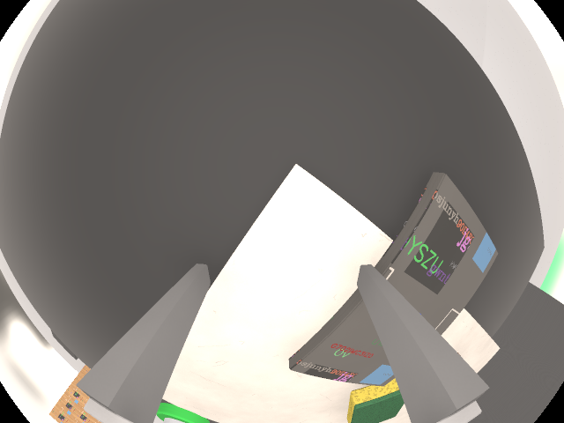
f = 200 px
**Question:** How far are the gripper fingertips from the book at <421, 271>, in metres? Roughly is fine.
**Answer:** 0.10 metres

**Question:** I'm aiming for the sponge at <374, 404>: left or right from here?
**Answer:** right

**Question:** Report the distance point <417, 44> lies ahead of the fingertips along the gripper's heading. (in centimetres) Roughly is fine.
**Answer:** 2 centimetres

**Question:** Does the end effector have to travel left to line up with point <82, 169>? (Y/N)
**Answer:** Y

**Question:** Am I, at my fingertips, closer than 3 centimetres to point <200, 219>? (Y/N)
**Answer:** N

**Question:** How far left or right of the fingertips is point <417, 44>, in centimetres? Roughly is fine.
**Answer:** right: 10 centimetres

